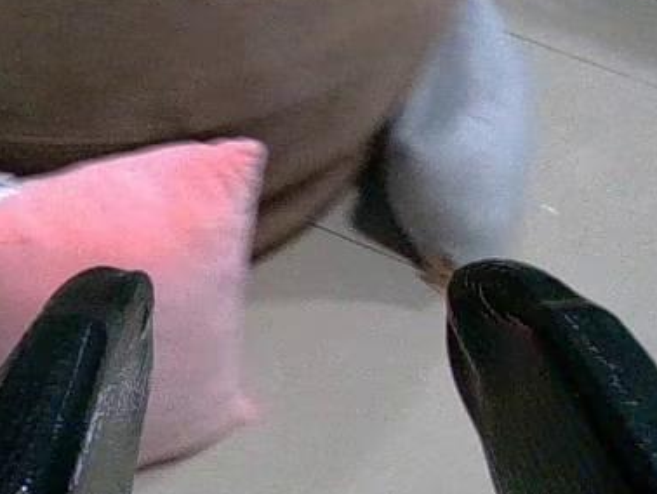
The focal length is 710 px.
closer to camera (the white pillow located at (470,141) vs the pink pillow located at (145,214)) - the pink pillow
point-to-point distance the point at (11,275)–the pink pillow located at (145,214) - 103 millimeters
the point at (136,30)–the white pillow located at (470,141) distance - 421 millimeters
which nearer the point at (221,423) vs the point at (136,30) - the point at (136,30)
